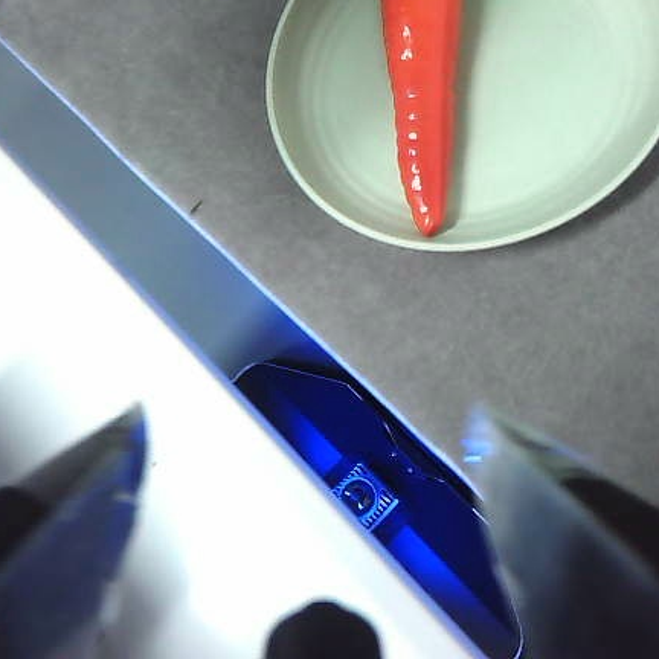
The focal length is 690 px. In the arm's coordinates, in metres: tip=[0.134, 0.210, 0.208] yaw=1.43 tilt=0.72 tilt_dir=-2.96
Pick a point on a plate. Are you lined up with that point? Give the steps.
Plate: at (577, 37)
Spot straight below the gripper: (422, 472)
Offset right in the picture ≈ 0.086 m
Offset up in the picture ≈ 0.205 m
Picture right, in the arm's axes = (cos(yaw), sin(yaw)) = (cos(1.43), sin(1.43)) = (0.140, 0.990)
Picture up, in the arm's axes = (-sin(yaw), cos(yaw)) = (-0.990, 0.140)
Move = offset right · picture right + offset up · picture up = 0.086 · (0.140, 0.990) + 0.205 · (-0.990, 0.140) = (-0.191, 0.114) m
Target = tip + move = (0.134, 0.210) + (-0.191, 0.114) = (-0.057, 0.324) m
Length of the move = √((-0.191)² + 0.114²) = 0.222 m
Lined up (within 0.02 m)? 0.222 ≥ 0.02, so no
